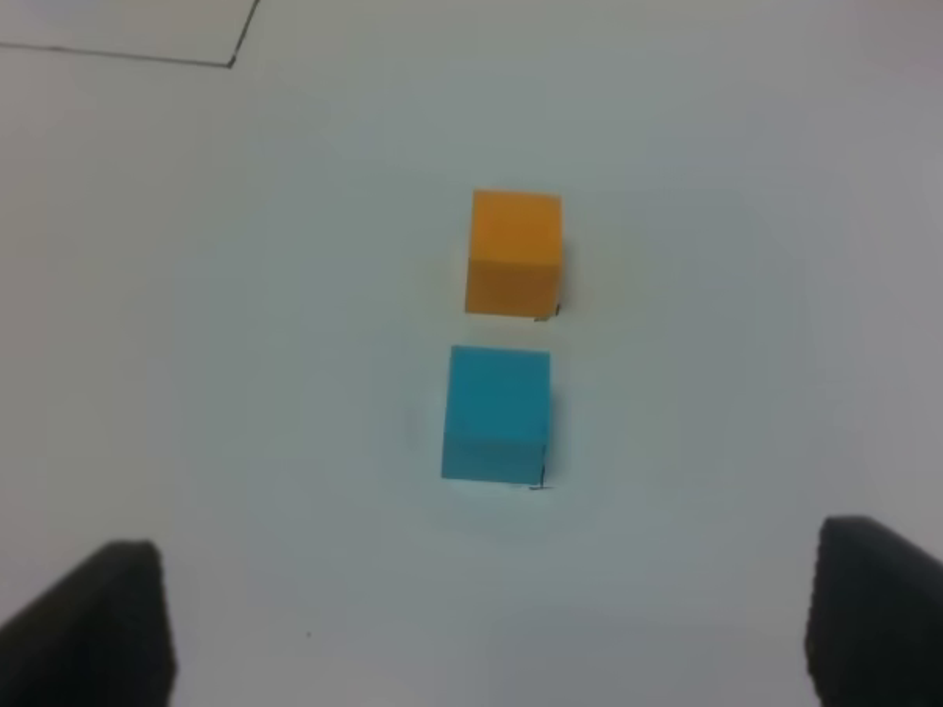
Input: Determine whether the orange cube at (512, 248) is within 6.3 inches of the end-effector fingertips. (Y/N)
Output: N
